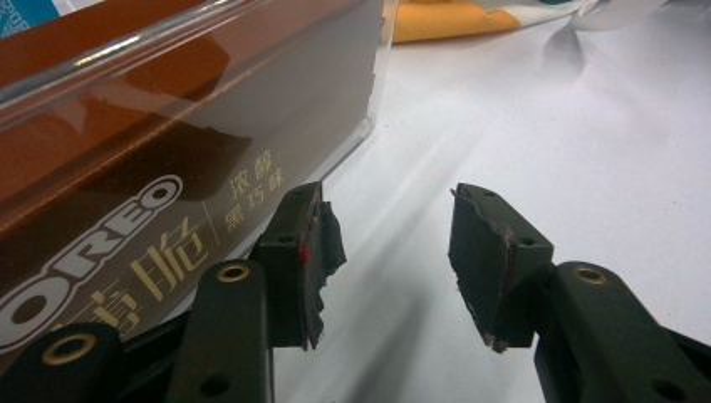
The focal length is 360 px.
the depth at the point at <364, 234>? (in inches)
The point at <364, 234> sits about 5.0 inches away.
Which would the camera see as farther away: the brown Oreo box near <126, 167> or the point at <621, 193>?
The point at <621, 193>, I'd say.
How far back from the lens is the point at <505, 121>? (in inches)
Roughly 6.8 inches.
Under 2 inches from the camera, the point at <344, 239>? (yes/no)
No
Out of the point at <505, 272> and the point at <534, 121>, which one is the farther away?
The point at <534, 121>, I'd say.
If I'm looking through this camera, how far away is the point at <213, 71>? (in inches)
I'd say 2.9 inches.
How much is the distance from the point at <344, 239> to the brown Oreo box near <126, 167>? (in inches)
Just about 2.9 inches.
